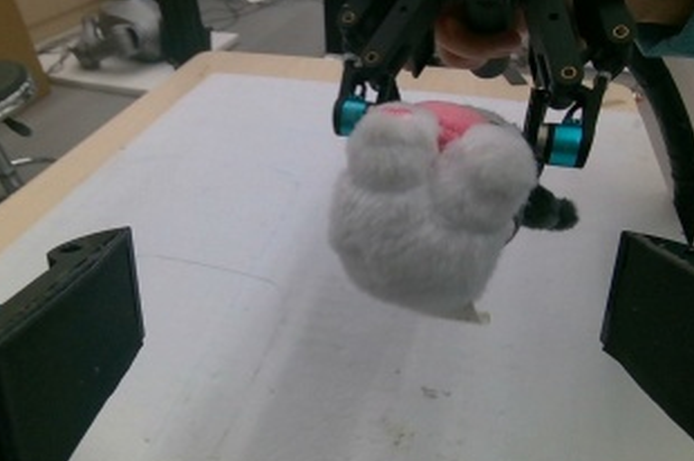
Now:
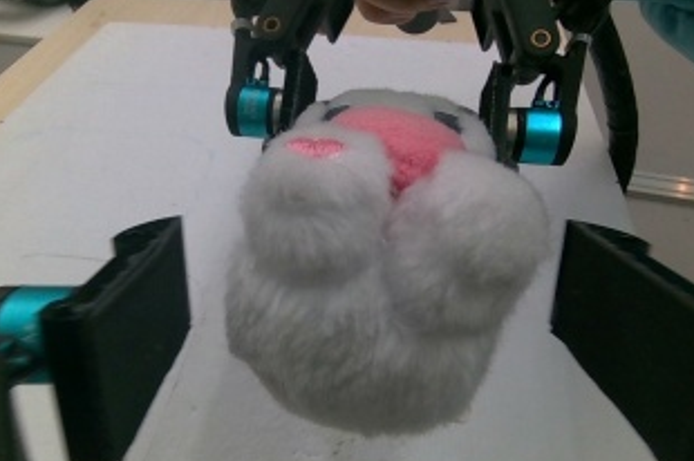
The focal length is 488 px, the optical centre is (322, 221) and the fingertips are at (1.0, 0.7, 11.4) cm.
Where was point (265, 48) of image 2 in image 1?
[365, 74]
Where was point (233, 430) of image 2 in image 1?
[306, 413]
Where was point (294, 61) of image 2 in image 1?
[385, 82]
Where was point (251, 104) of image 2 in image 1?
[352, 111]
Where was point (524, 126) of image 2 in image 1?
[553, 135]
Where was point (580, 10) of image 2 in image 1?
[603, 54]
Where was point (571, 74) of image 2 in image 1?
[593, 101]
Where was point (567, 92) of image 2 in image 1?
[589, 114]
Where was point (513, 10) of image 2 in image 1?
[550, 52]
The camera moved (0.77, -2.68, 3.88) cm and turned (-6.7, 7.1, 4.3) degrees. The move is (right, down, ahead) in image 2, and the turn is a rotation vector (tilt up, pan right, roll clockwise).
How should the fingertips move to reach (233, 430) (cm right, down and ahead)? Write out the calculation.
Same point in image 1: (306, 413)
Lens distortion: small
Without the rotation = (306, 413) rotated by (6.7, -7.1, -4.3) degrees = (259, 354)
Parallax in y = 354 - 430 = -76 px
Pixels from centre = 354 - 221 = 133 px
Depth = (focal length * move down - pixels from centre * move ahead) / parallax = (488 * (-2.68) - 133 * 3.88) / (-76) = (-1307.84 - 516.04) / (-76) = -1823.88 / (-76) = 24.0 cm
Right of the camera = (x - centre x) * depth / focal length = (233 - 322) * 24.0 / 488 = -4.4 cm
Down from the camera = (y - centre y) * depth / focal length = (430 - 221) * 24.0 / 488 = 10.3 cm
From the fingertips = (right, down, depth) - fingertips = (-4.4, 10.3, 24.0) - (1.0, 0.7, 11.4) = (-5.4, 9.6, 12.6) cm
Would the fingertips close on that exact spot? no
